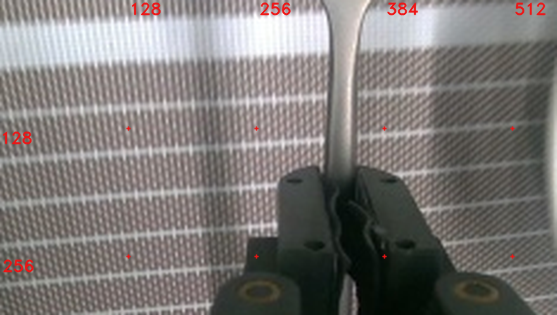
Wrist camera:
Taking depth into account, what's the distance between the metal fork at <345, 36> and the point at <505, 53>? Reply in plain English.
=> It's about 0.083 metres.
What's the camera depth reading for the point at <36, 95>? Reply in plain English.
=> 0.143 metres.
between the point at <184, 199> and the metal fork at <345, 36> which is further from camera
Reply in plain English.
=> The point at <184, 199> is further away.
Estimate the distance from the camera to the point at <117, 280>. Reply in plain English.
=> 0.161 metres, roughly.
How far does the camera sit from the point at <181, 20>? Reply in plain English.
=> That's 0.141 metres.
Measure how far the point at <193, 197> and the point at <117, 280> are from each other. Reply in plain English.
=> Roughly 0.037 metres.
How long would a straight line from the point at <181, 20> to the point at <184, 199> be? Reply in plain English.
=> Around 0.052 metres.
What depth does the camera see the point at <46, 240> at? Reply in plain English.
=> Maybe 0.155 metres.
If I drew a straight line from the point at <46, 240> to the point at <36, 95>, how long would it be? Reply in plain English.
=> I'd say 0.044 metres.
